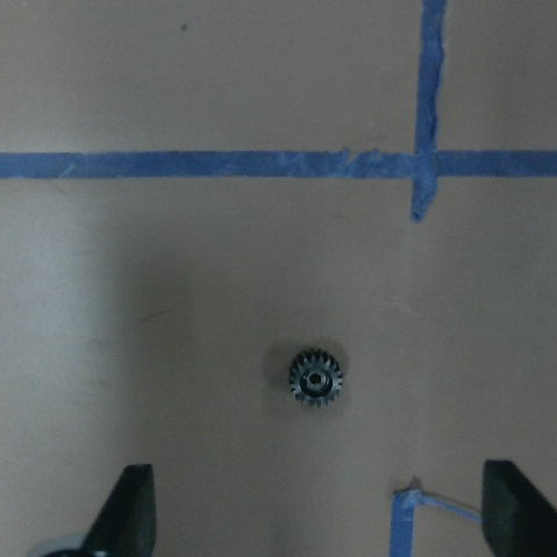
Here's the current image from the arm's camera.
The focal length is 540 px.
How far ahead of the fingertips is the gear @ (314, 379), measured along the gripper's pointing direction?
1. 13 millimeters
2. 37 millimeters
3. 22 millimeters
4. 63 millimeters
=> 4.
